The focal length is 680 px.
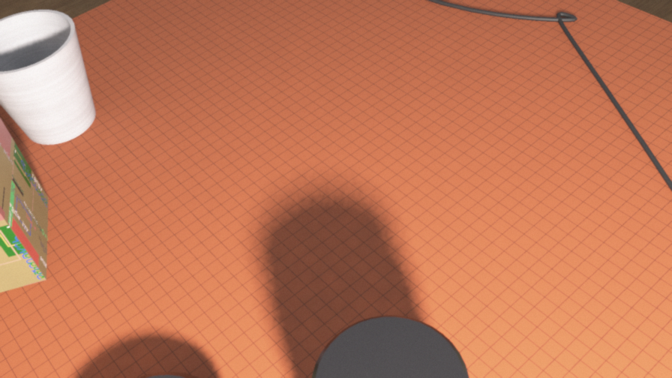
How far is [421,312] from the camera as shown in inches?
16.03

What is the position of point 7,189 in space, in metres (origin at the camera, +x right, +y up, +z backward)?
(-0.204, 0.000, -0.425)

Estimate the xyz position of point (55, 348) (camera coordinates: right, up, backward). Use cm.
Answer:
(-17.0, -9.7, -41.5)

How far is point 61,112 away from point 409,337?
0.359 m

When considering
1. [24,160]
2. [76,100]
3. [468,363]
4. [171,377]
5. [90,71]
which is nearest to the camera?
[171,377]

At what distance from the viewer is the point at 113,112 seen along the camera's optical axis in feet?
1.855

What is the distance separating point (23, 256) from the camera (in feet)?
1.413

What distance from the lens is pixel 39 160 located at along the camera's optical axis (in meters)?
0.533

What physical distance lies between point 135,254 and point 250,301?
92mm

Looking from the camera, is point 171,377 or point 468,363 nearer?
point 171,377

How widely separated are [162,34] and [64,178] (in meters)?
0.189

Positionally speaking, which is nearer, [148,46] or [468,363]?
[468,363]

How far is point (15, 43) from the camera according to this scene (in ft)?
1.777

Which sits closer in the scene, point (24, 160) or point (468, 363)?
point (468, 363)

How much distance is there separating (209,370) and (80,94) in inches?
10.13

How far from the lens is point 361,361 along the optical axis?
11.06 inches

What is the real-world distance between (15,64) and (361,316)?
352 mm

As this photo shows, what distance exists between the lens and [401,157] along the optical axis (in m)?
0.497

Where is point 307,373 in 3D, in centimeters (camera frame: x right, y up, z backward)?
(-1.6, -10.4, -38.7)

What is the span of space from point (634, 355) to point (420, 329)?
6.24 inches

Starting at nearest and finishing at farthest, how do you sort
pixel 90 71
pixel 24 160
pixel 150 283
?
pixel 150 283 → pixel 24 160 → pixel 90 71

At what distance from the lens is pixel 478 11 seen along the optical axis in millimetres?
610

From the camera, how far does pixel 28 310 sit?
43.6 cm
